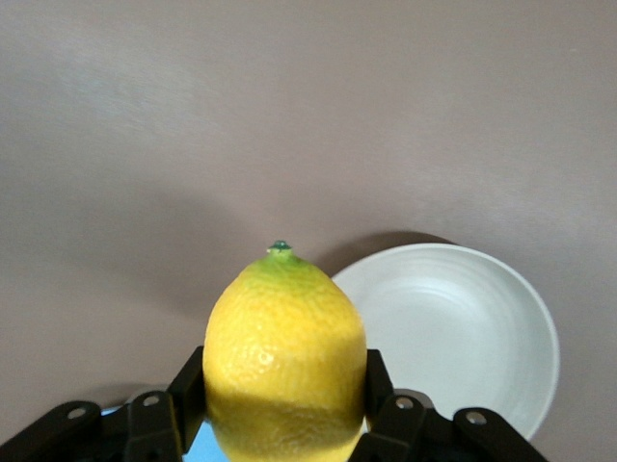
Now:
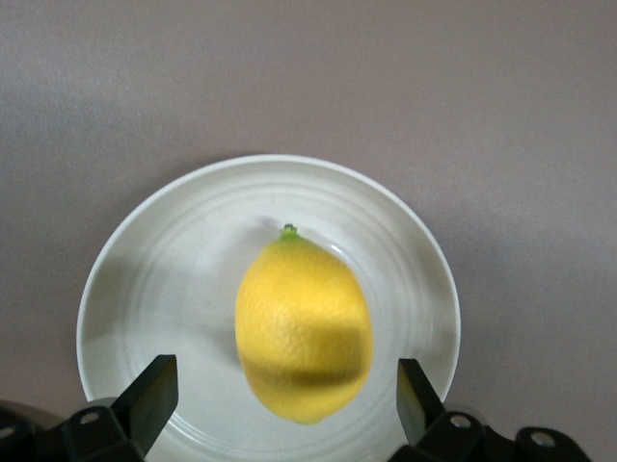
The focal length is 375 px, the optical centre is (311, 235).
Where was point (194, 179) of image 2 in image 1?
[375, 257]
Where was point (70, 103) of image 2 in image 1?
[280, 191]
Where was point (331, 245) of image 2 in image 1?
[460, 304]
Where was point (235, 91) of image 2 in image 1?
[399, 186]
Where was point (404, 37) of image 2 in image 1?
[530, 149]
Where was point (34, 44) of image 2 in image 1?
[261, 149]
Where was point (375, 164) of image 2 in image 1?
[496, 243]
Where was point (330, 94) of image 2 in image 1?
[469, 191]
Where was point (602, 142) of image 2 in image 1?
out of view
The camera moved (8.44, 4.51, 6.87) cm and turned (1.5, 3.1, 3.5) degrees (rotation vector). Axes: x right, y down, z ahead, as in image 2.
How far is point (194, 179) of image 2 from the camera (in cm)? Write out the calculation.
Match in image 1: (375, 257)
Lens distortion: small
Corrected for the turn = (375, 257) rotated by (-1.5, -3.1, -3.5) degrees = (356, 263)
Disparity in x = 356 - 194 = 162 px
Pixels from centre = 356 - 311 = 45 px
Depth = (focal length * move right - pixels from centre * move ahead) / disparity = (375 * 8.44 - 45 * 6.87) / 162 = (3165 - 309.15) / 162 = 2855.85 / 162 = 17.6 cm
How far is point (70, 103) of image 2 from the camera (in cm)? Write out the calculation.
Match in image 1: (280, 191)
Lens distortion: small
Corrected for the turn = (280, 191) rotated by (-1.5, -3.1, -3.5) degrees = (257, 203)
Disparity in x = 257 - 70 = 187 px
Pixels from centre = 257 - 311 = -54 px
Depth = (focal length * move right - pixels from centre * move ahead) / disparity = (375 * 8.44 - (-54) * 6.87) / 187 = (3165 - (-370.98)) / 187 = 3535.98 / 187 = 18.9 cm
